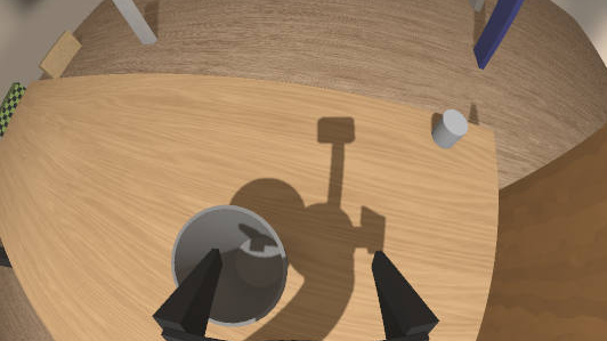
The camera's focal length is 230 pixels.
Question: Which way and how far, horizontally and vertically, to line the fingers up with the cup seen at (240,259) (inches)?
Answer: Move 2.5 inches to the left and 3.0 inches down to align with the cup seen at (240,259).

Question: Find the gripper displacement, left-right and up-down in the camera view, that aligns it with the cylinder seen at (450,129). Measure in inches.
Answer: Slide 7.3 inches to the right and 2.5 inches up.

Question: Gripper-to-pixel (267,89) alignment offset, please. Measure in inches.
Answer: Just 1.8 inches to the left and 3.5 inches up.

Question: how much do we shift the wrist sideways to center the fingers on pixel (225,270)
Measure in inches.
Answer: 2.9 inches to the left, roughly.

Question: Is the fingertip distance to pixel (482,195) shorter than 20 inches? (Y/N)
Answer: Y

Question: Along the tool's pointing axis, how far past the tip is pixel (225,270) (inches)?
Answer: 1.7 inches in the pointing direction.

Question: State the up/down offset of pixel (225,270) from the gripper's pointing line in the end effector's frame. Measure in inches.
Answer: Approximately 2.7 inches down.

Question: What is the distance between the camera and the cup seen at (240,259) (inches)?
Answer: That's 9.6 inches.

